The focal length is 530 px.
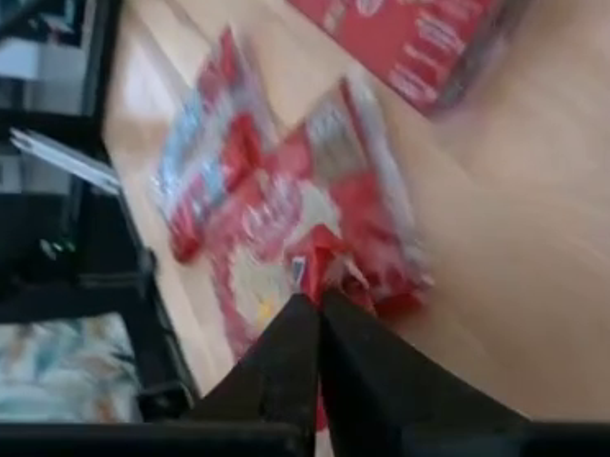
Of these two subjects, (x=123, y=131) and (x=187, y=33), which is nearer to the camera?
(x=187, y=33)

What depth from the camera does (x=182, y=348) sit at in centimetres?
44.4

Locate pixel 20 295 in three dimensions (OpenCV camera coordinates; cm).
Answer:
(-43.4, 10.3, 77.1)

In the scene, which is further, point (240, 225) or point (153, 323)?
point (153, 323)

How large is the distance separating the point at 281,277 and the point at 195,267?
0.153m

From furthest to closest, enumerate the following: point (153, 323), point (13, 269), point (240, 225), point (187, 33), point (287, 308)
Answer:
point (13, 269), point (153, 323), point (187, 33), point (240, 225), point (287, 308)

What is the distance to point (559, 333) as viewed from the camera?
0.171m

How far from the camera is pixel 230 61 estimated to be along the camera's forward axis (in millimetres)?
333

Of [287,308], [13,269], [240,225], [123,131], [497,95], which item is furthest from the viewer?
[13,269]

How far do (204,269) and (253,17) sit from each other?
0.602 ft

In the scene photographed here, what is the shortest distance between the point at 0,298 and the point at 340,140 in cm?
70.8

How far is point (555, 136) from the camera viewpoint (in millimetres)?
172

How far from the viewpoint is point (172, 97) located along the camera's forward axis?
1.495 feet

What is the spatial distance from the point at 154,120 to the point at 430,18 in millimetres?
358

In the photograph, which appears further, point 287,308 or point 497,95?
point 497,95

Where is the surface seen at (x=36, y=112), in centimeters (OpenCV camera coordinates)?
(-33.6, -14.6, 63.3)

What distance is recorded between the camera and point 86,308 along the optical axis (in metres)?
2.669

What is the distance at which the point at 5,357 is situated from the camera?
2289 mm

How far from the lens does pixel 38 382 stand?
7.438 feet

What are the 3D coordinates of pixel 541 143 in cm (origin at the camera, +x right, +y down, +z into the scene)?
(7.5, -2.7, 17.5)

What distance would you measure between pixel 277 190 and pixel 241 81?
0.089 meters

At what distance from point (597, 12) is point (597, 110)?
0.029m

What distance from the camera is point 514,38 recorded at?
0.182m
